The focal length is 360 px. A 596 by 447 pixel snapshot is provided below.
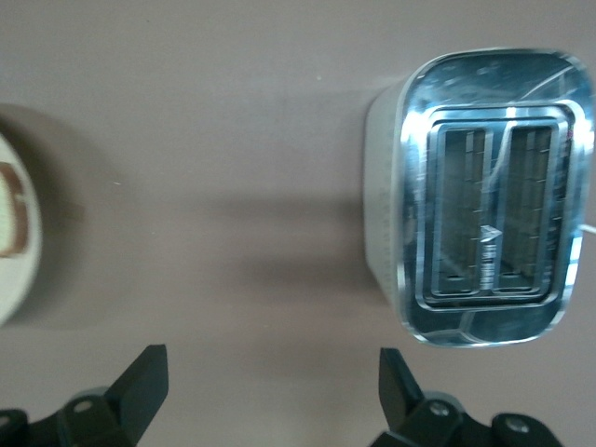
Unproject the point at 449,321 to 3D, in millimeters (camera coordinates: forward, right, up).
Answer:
(311, 129, -84)

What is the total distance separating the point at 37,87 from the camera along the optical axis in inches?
17.47

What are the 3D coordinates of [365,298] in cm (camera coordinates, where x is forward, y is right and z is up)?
(50.4, 9.1, -10.3)

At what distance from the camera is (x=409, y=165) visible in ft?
0.942

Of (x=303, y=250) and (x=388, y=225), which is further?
(x=303, y=250)

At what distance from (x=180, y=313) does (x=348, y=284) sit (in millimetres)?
241

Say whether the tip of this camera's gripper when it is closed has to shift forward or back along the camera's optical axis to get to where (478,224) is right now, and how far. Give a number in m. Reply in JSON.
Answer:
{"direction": "forward", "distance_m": 0.136}

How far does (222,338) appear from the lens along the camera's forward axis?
0.517 meters

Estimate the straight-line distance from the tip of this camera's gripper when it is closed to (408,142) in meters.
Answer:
0.198

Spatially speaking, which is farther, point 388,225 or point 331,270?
point 331,270

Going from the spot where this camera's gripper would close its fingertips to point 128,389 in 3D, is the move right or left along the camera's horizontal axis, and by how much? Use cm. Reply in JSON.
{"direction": "left", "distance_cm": 4.5}

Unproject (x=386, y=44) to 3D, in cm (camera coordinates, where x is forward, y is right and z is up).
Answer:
(43.3, 10.3, 21.9)

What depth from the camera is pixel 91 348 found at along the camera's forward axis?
52.0cm

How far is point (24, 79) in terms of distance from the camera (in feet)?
1.450

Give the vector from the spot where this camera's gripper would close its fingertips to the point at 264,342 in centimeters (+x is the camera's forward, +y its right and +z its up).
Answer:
(35.5, -4.0, -10.9)

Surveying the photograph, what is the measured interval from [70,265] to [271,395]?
1.121ft

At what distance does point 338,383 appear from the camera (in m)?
0.534

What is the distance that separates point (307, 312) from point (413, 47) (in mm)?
370

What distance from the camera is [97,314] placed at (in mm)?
508

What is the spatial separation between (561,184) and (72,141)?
0.536m

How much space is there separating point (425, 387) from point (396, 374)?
48.1cm

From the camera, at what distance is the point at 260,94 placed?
44.6 cm

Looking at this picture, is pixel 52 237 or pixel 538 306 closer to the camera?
pixel 538 306

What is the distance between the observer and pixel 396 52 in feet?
1.427

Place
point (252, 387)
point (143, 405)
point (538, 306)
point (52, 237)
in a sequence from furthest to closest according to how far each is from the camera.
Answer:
point (252, 387)
point (52, 237)
point (538, 306)
point (143, 405)

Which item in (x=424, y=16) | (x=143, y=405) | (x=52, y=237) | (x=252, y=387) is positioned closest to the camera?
(x=143, y=405)

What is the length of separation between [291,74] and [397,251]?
265 mm
